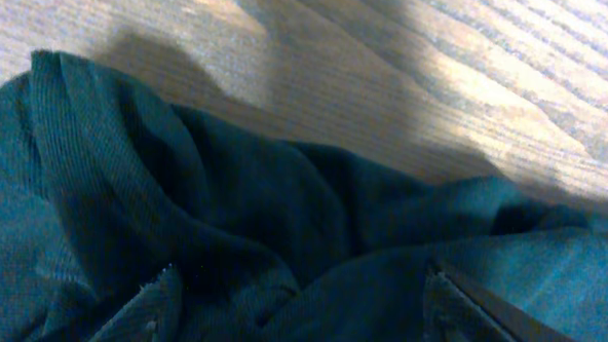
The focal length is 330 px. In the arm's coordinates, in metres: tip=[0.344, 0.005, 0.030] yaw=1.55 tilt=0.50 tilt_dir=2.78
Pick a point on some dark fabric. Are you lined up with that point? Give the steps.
Dark fabric: at (119, 187)
Where the gripper would land: (283, 260)
Gap right in the image ≈ -0.049 m
Gap up in the image ≈ 0.025 m
Image right, in the arm's axes = (cos(yaw), sin(yaw)) = (cos(1.55), sin(1.55)) = (0.021, 1.000)
Image up, in the arm's axes = (-sin(yaw), cos(yaw)) = (-1.000, 0.021)
Move = gap right * image right + gap up * image up = -0.049 * (0.021, 1.000) + 0.025 * (-1.000, 0.021) = (-0.026, -0.048) m
Goal = tip + move = (0.344, 0.005) + (-0.026, -0.048) = (0.318, -0.043) m
Distance to move = sqrt((-0.026)^2 + (-0.048)^2) = 0.055 m
Lined up (within 0.02 m)? 0.055 >= 0.02, so no
